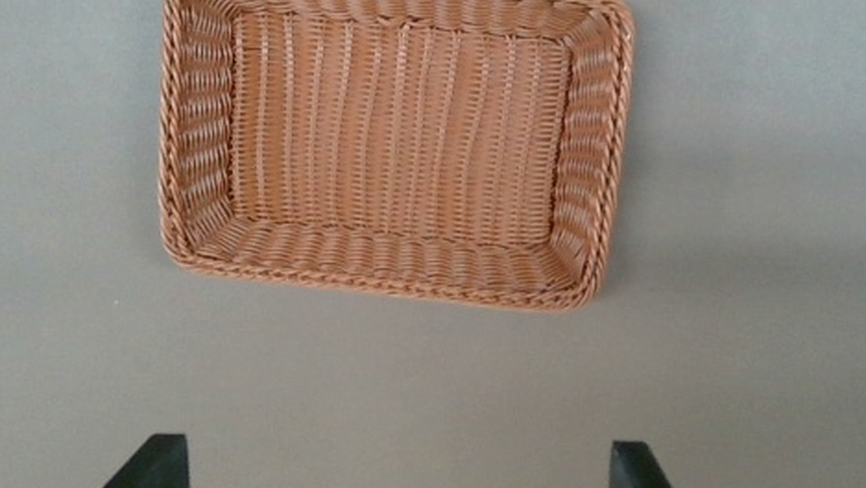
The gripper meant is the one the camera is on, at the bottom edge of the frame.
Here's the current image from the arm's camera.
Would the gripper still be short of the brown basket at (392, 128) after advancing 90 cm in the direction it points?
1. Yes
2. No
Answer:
2. No
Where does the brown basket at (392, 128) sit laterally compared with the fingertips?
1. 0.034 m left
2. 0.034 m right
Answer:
1. 0.034 m left
